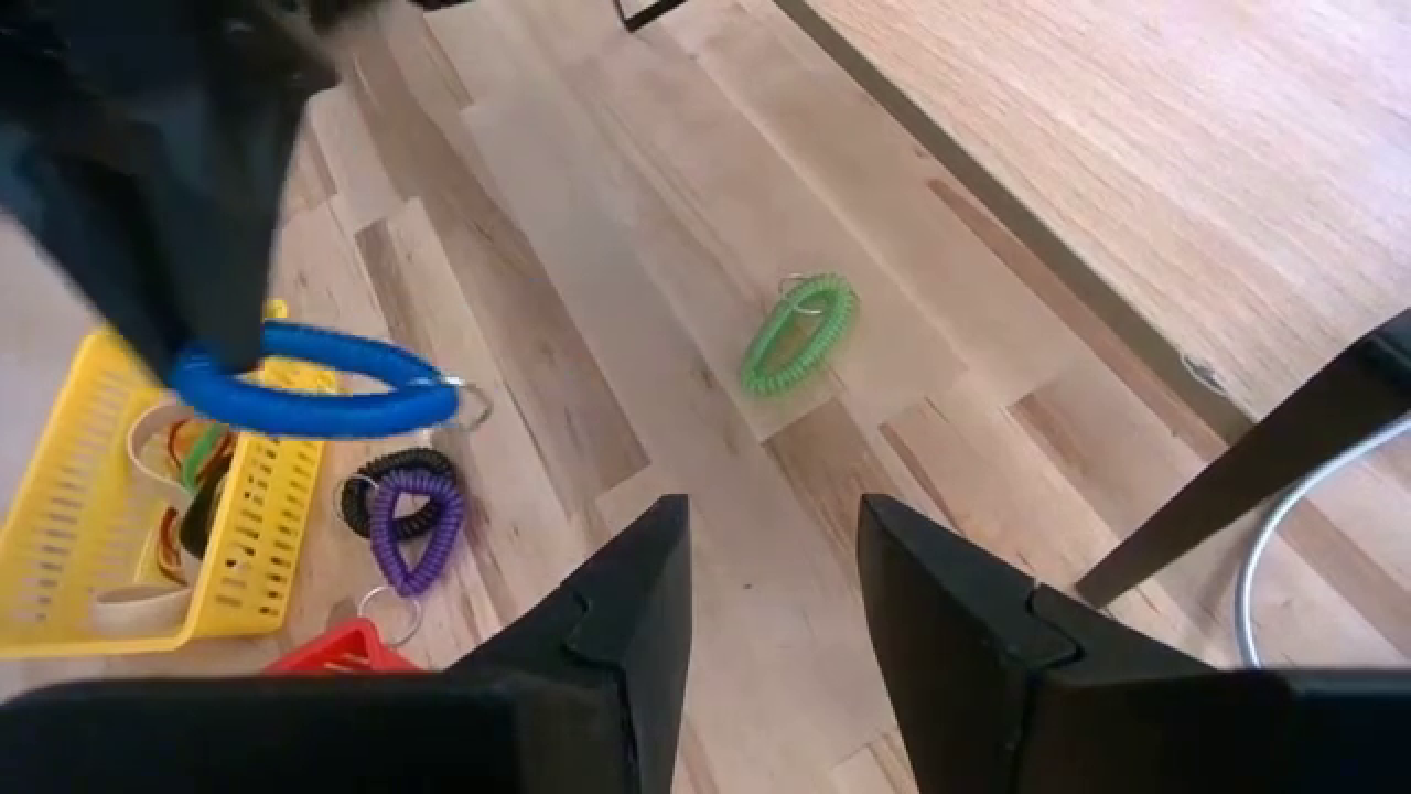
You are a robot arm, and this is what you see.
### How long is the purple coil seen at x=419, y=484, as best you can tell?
53 millimetres.

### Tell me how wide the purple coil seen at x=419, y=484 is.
36 millimetres.

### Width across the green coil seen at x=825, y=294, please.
31 millimetres.

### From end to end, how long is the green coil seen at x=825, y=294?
66 millimetres.

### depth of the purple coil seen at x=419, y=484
312 millimetres.

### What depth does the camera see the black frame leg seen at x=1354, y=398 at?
103 millimetres.

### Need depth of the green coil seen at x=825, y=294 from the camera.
327 millimetres.

